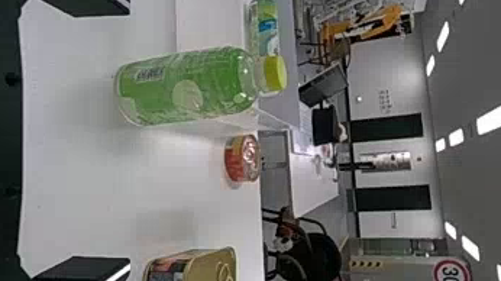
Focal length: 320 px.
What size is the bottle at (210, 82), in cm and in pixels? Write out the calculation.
True size: about 15.2 cm
Endpoints: (120, 95), (286, 73)
Size in pixels = sqrt((286 - 120)^2 + (95 - 73)^2) = 167 px
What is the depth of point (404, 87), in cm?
859.7
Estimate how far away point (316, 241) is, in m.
1.705
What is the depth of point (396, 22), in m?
6.153
